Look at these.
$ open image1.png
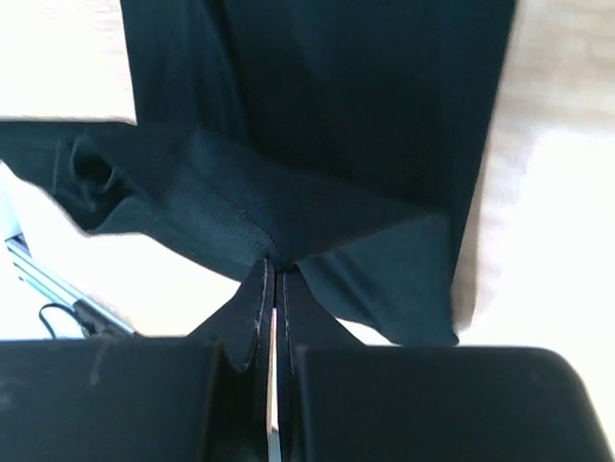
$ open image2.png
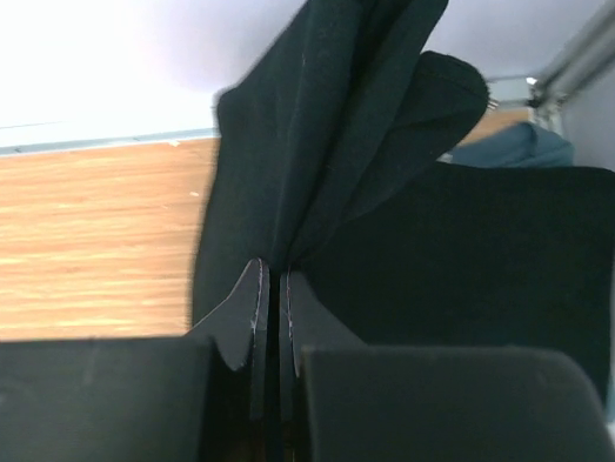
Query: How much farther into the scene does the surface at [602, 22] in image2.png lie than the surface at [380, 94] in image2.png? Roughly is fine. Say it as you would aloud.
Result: Twenty centimetres.
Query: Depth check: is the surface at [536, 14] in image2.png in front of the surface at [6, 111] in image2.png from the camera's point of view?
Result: Yes.
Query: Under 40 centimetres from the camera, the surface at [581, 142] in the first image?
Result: Yes.
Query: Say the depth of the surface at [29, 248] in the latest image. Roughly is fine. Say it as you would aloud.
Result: Forty-four centimetres.
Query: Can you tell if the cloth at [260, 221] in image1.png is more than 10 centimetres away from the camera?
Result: Yes.
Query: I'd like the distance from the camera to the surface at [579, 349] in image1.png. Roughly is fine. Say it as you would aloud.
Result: Twenty-two centimetres.
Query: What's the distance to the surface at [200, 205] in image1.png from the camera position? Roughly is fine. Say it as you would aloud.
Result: Eighteen centimetres.
